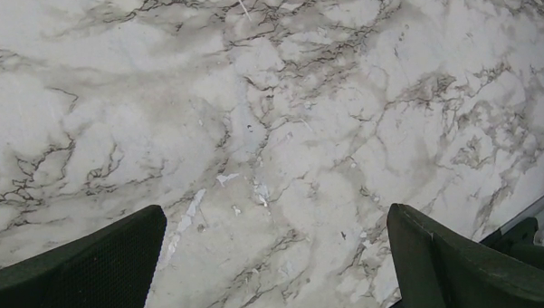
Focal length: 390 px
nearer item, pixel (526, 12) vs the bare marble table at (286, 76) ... bare marble table at (286, 76)
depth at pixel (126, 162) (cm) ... 25.6
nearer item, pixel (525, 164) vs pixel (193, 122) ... pixel (193, 122)
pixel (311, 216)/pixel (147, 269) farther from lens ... pixel (311, 216)
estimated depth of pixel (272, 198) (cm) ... 31.5
